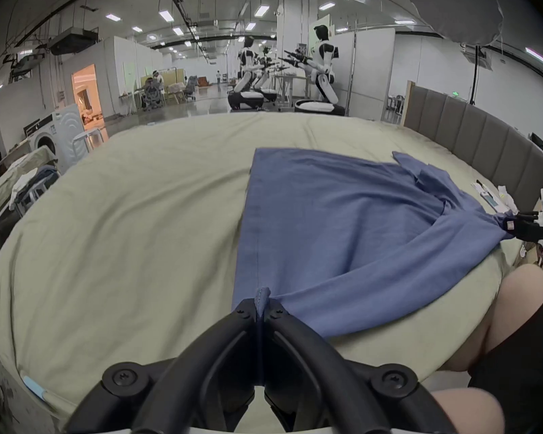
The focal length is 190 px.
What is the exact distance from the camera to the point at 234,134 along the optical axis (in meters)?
0.570

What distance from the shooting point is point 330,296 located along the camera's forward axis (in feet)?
0.513

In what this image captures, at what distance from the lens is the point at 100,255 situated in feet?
0.597

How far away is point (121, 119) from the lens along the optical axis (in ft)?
14.595

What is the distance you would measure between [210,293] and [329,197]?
221 mm

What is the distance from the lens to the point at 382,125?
0.989 metres

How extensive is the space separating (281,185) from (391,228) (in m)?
0.186

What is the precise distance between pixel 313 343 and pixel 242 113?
3.358ft

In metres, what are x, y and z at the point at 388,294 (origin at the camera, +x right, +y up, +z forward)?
(0.117, -0.076, 0.158)

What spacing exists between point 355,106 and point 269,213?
147.31 inches

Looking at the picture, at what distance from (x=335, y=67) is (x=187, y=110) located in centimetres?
368.3

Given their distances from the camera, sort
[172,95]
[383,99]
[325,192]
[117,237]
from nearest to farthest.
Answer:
[117,237], [325,192], [383,99], [172,95]

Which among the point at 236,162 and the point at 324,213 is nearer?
the point at 324,213

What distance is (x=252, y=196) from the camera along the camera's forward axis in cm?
28.6

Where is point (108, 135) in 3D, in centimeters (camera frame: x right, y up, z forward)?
(-376.0, 192.4, 310.6)

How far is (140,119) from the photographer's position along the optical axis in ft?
13.157

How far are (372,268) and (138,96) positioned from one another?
787.4 cm

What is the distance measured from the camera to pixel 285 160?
0.389 meters

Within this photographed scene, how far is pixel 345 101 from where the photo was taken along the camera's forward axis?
10.428 ft

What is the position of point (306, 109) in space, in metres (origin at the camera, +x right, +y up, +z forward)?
(0.506, 1.516, 2.421)

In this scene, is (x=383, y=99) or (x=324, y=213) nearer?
(x=324, y=213)

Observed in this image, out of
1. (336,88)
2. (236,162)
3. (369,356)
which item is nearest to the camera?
(369,356)

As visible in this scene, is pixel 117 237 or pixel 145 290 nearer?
pixel 145 290
